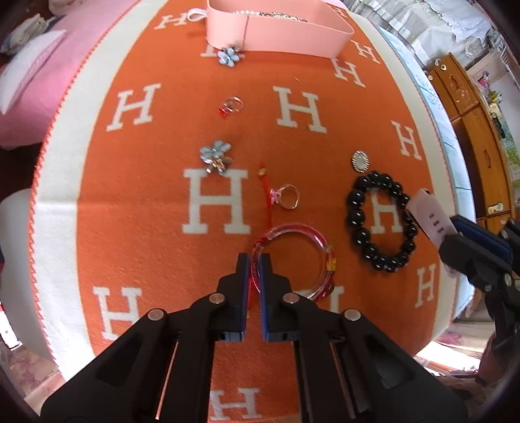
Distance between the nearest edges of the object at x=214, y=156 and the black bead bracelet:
0.092 m
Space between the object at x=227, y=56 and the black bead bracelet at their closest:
0.151 m
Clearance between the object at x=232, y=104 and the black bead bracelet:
0.108 m
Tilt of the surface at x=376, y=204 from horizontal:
0°
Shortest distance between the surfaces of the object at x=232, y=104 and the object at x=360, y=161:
0.102 m
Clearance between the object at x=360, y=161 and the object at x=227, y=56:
0.138 m
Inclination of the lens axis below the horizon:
76°
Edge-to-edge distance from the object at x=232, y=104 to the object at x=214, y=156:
0.036 m
